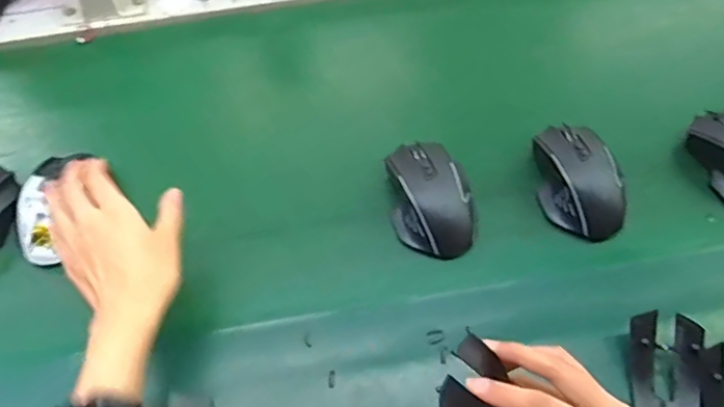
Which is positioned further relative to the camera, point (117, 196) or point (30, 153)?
point (30, 153)

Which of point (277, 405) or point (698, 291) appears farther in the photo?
point (698, 291)

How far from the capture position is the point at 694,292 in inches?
20.97

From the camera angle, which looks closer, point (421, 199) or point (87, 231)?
point (87, 231)

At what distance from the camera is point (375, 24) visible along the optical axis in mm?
752

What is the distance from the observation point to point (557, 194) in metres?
0.555

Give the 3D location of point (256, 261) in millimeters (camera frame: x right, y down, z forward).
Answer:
(-158, 86, 897)

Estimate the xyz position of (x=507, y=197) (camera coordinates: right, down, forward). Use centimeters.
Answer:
(14.3, -0.5, 60.5)

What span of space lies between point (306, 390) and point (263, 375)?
0.125 feet

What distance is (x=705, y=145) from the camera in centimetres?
58.0

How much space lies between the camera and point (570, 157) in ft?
1.822

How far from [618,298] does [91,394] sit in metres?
0.425

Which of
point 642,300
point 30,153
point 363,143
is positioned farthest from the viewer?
point 363,143

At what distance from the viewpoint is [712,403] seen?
1.477ft

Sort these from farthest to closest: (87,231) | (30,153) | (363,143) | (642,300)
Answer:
(363,143), (30,153), (642,300), (87,231)

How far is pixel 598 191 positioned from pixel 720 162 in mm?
128

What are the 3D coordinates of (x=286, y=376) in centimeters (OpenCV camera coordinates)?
(-6.1, 13.9, 48.2)

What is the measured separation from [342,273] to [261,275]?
12.1 cm

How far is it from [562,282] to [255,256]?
1.620 ft

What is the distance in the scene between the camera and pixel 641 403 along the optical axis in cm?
46.4

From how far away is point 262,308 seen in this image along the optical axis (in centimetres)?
89.3

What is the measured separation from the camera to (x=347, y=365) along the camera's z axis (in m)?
0.484

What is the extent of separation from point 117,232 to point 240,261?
1.509ft
